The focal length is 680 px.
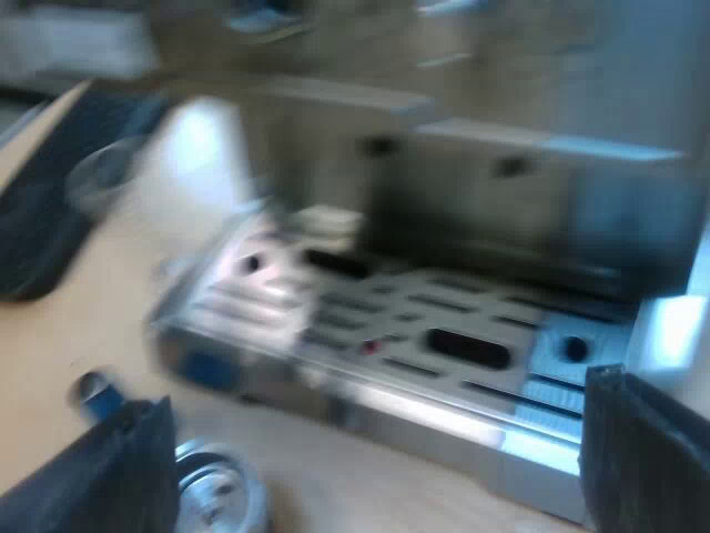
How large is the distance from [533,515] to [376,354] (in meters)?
0.123

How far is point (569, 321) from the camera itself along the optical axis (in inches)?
15.17

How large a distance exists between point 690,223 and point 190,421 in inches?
13.04

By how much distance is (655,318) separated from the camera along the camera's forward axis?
0.378 meters

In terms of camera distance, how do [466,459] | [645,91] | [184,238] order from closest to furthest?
1. [645,91]
2. [466,459]
3. [184,238]

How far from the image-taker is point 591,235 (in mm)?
390

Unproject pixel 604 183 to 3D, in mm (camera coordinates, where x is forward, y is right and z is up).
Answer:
(360, 126, 50)

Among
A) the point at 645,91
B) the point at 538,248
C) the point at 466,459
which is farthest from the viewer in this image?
the point at 538,248

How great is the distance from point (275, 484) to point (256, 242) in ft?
0.544

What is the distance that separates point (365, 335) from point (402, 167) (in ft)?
0.349

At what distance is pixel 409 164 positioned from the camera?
413 mm

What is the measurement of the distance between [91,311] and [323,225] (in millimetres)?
214

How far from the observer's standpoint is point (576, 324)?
0.383m

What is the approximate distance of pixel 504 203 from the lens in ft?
1.315

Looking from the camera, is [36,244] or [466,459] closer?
[466,459]

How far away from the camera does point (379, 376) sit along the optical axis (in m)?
0.387

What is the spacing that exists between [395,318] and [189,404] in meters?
0.164

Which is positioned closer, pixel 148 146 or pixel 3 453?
pixel 3 453

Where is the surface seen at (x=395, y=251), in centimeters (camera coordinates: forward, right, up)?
(44.9, 2.0, 1.8)

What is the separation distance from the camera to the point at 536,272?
1.356ft

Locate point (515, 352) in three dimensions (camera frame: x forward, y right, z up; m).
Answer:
(0.379, 0.084, -0.041)

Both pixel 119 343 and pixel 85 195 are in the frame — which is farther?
pixel 85 195

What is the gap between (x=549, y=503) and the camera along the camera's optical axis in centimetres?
35.6
